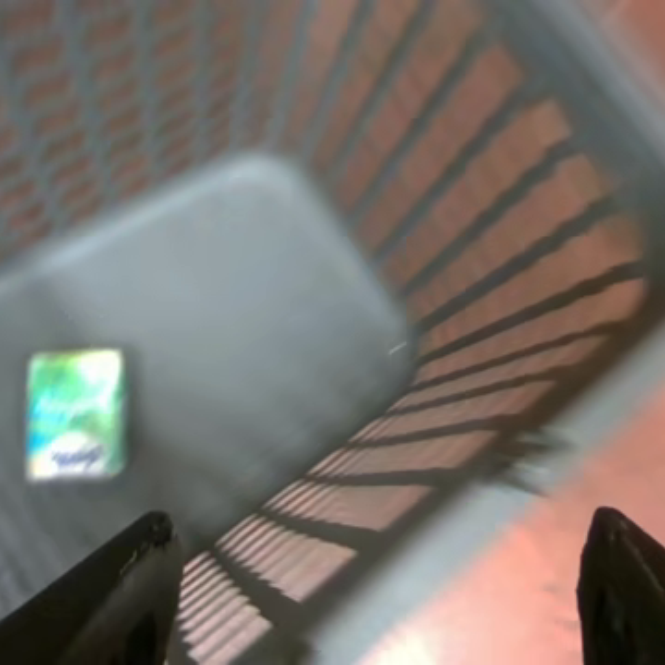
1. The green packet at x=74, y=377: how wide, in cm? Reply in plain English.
The green packet at x=74, y=377 measures 5.7cm across.
